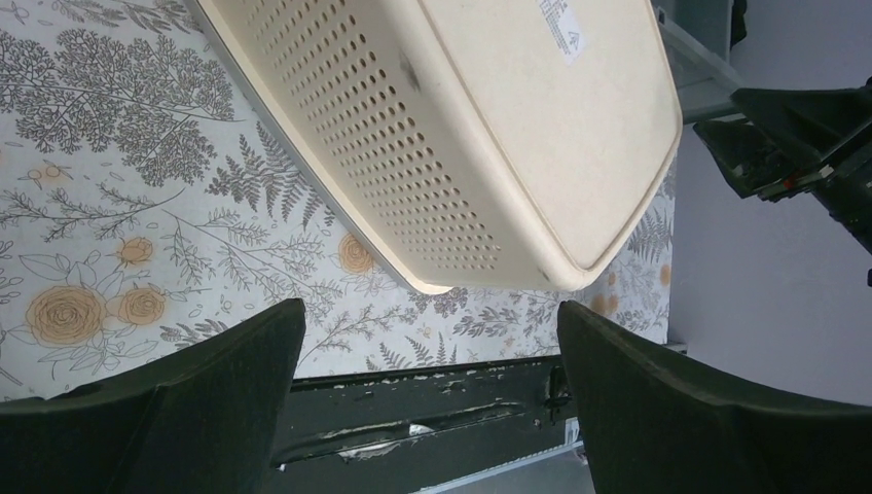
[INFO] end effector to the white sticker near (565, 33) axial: 21.5 cm
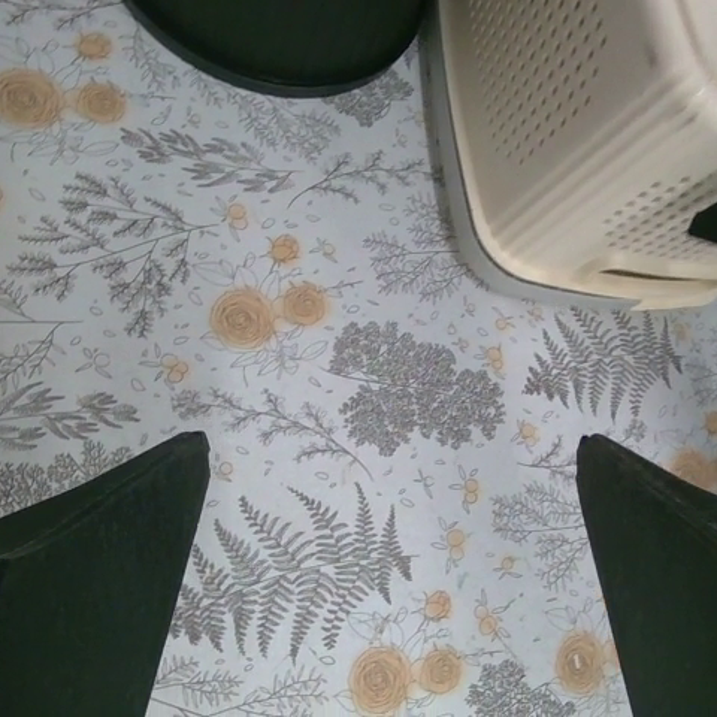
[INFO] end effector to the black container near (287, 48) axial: 34.5 cm
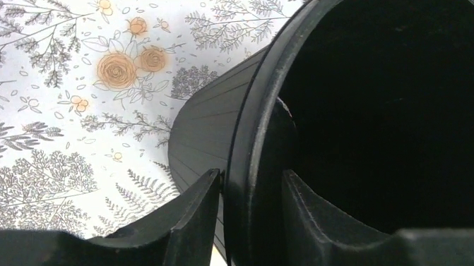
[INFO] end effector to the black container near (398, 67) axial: 12.3 cm
